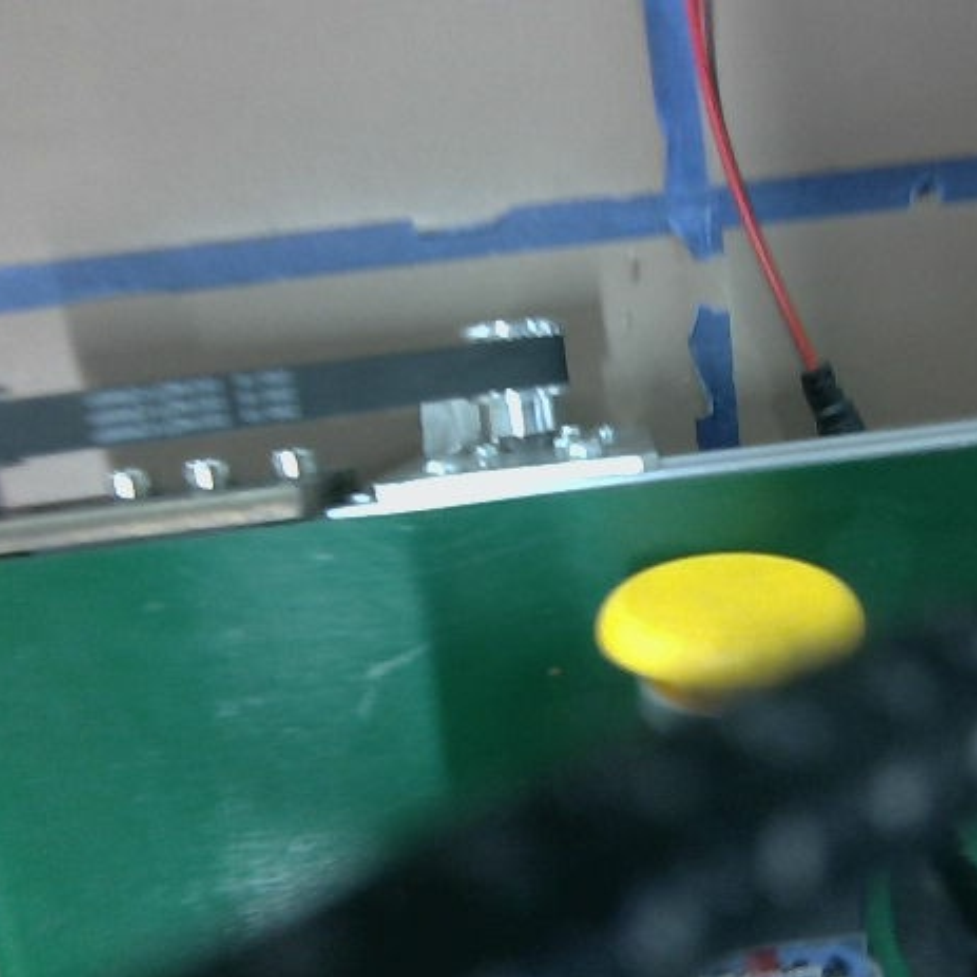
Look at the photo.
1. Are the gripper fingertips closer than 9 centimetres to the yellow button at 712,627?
yes
